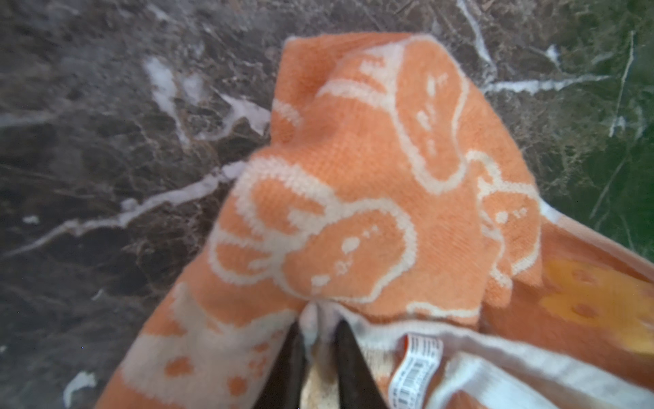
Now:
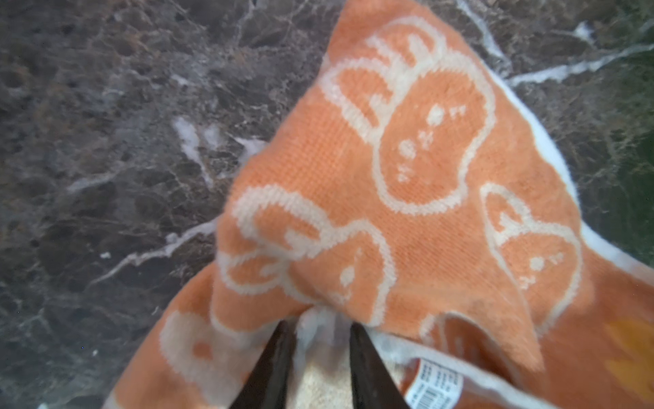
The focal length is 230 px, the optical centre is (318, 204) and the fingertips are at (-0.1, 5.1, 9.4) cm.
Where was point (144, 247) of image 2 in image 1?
[90, 213]
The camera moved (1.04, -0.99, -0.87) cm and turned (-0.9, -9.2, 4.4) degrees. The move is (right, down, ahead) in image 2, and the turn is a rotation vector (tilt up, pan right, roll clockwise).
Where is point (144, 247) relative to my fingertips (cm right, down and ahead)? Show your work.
In image 1: (90, 213)
Lens distortion: small, but non-square pixels can throw off triangulation
Depth ~ 9.4 cm
Right of the camera = (x - centre x) * depth / focal length = (144 - 318) * 9.4 / 230 = -7.1 cm
Down from the camera = (y - centre y) * depth / focal length = (247 - 204) * 9.4 / 230 = 1.8 cm
Offset = (right, down, depth) - fingertips = (-7.1, 1.8, 9.4) - (-0.1, 5.1, 9.4) = (-7.0, -3.3, 0.0) cm
Between the fingers? no
